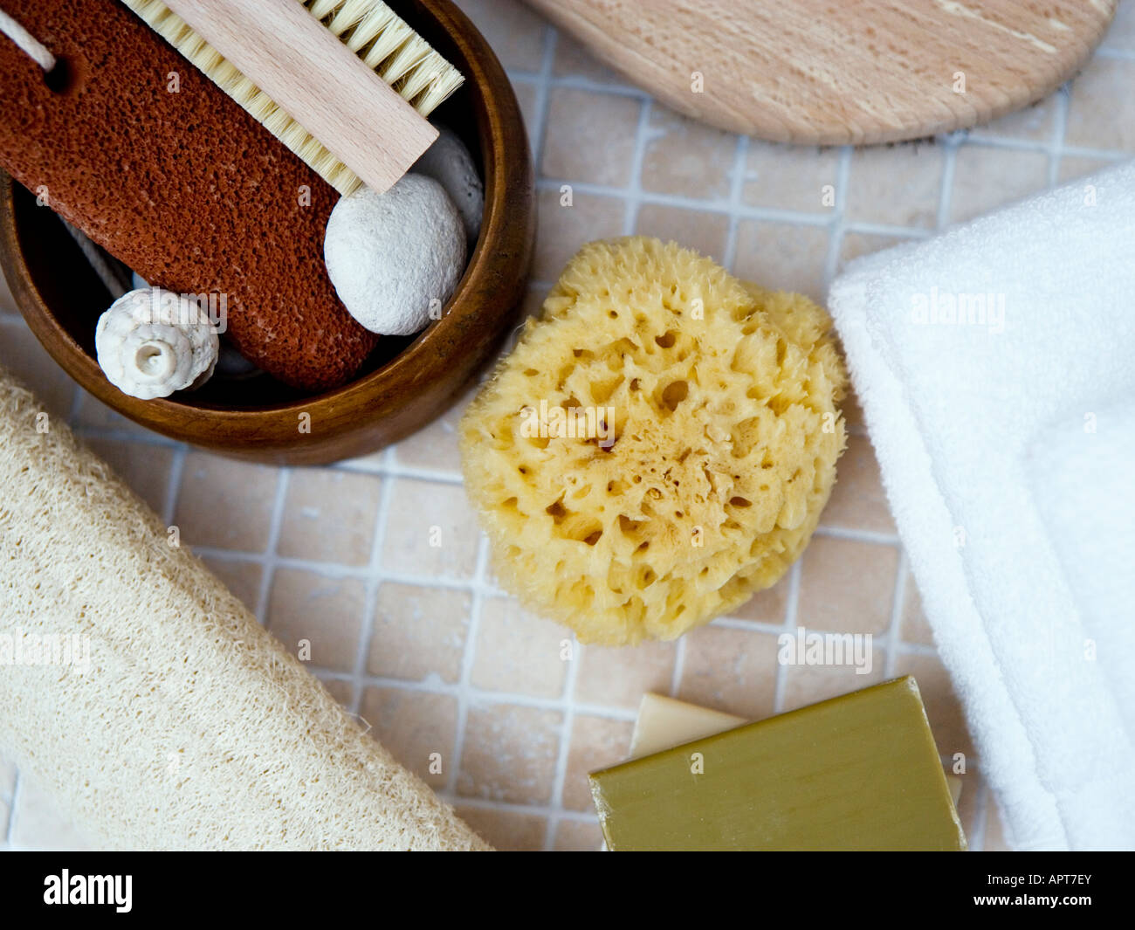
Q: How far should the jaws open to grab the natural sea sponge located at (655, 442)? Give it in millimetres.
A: 95 mm
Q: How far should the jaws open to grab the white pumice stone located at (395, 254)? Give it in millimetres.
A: 38 mm
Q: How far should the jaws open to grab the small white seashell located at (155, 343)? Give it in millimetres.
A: 28 mm
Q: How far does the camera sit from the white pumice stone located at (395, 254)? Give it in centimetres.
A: 31.7 cm
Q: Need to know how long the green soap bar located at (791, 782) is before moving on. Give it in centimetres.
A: 8.7 cm
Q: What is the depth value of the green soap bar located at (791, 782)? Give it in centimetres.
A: 34.3 cm
